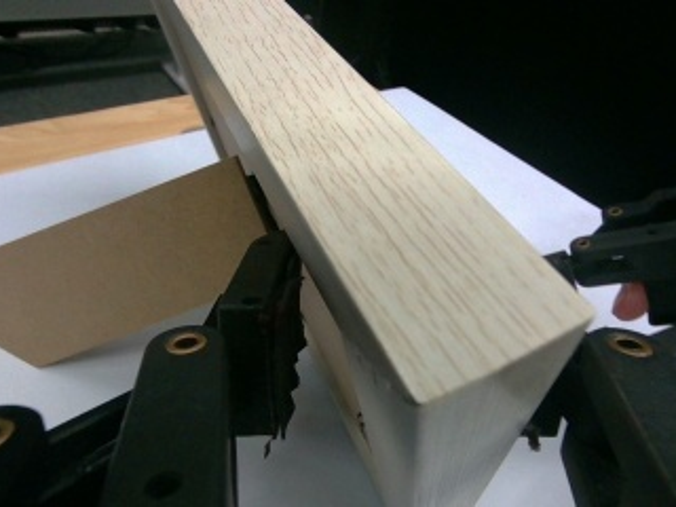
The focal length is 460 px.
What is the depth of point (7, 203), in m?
0.30
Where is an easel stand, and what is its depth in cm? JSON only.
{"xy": [106, 271], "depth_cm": 20.4}
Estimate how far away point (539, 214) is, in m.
0.41
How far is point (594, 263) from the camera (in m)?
0.18
